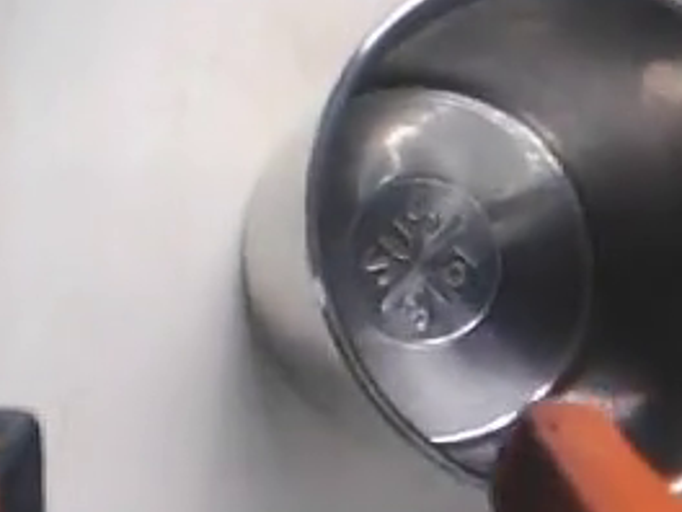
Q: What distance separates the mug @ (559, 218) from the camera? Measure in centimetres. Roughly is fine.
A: 26 cm
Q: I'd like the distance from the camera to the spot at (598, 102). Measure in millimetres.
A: 230 mm
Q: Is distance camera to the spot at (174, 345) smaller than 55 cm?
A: yes
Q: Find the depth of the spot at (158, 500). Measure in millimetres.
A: 251 mm
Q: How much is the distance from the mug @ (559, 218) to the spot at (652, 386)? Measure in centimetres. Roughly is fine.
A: 5 cm
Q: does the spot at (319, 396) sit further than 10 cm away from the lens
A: yes
